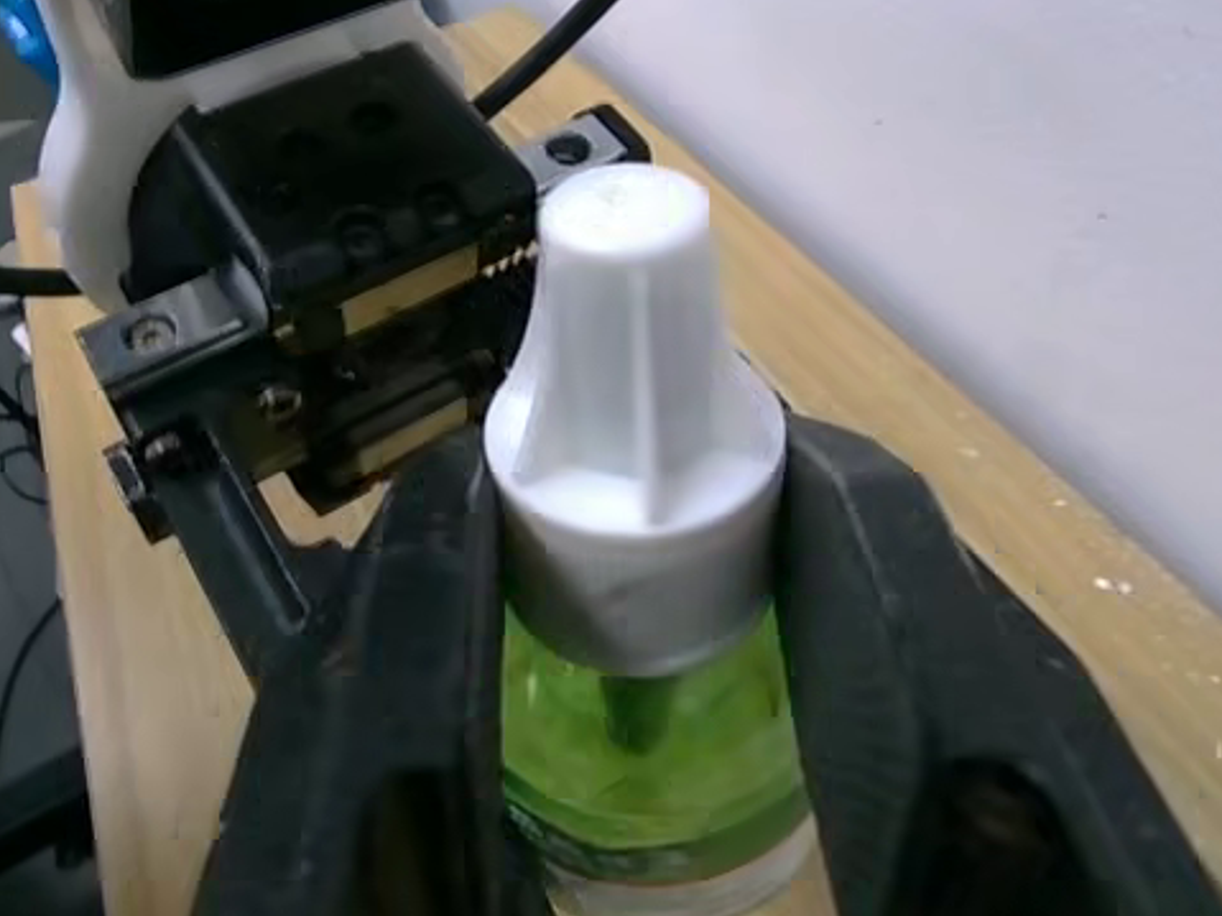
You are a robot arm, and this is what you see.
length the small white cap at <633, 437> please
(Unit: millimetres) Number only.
44
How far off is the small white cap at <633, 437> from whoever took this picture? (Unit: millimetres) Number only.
78
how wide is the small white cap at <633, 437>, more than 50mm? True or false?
false
